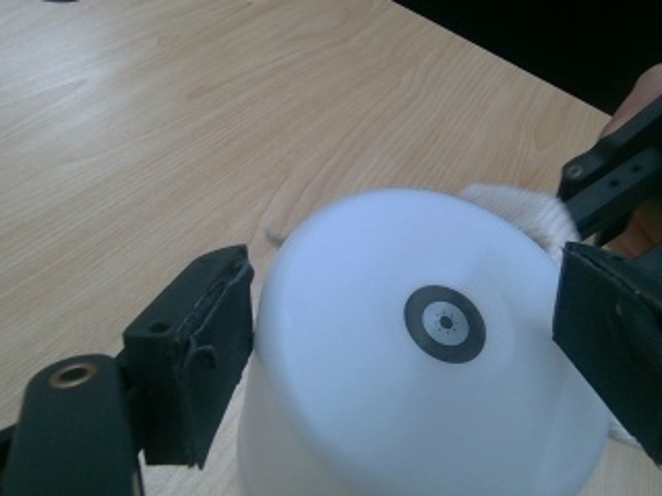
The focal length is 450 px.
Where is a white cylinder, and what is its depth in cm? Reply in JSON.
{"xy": [420, 397], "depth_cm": 9.0}
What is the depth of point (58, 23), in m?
0.312
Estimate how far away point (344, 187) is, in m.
0.285
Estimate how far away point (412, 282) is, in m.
0.106
